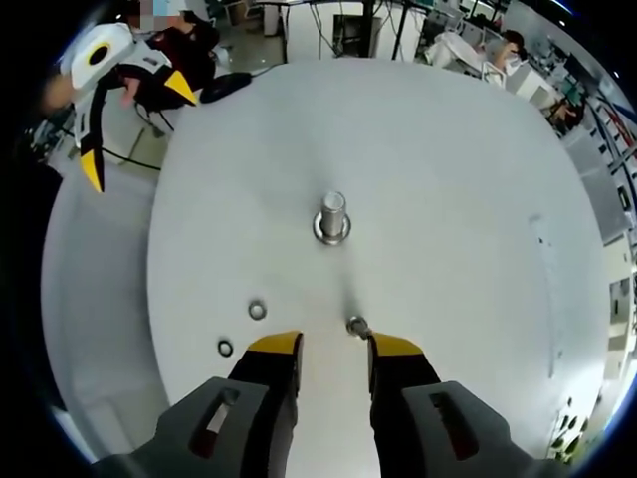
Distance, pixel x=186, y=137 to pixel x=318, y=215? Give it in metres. About 0.278 metres.
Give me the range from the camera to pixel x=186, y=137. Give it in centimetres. About 26.5 centimetres.
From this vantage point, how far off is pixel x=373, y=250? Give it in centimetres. About 20.9 centimetres.
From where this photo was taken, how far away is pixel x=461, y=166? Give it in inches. About 9.6 inches.
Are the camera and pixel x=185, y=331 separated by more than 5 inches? Yes.
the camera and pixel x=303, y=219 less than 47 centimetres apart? Yes.
